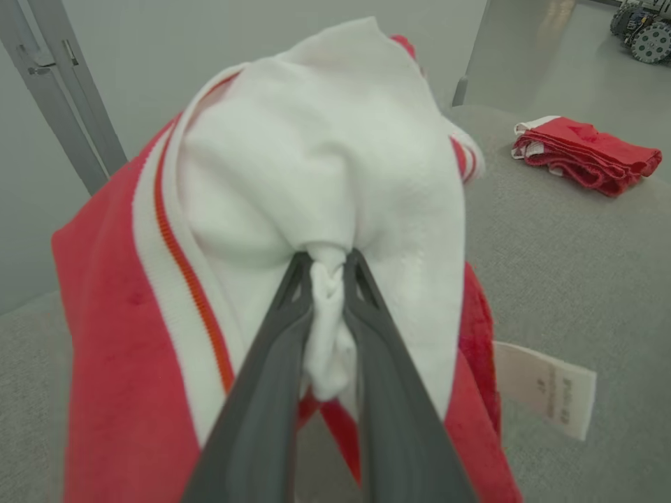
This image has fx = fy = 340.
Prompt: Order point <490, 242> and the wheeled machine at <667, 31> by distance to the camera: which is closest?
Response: point <490, 242>

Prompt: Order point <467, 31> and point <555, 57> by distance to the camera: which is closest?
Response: point <467, 31>

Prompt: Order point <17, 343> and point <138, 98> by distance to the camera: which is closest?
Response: point <17, 343>

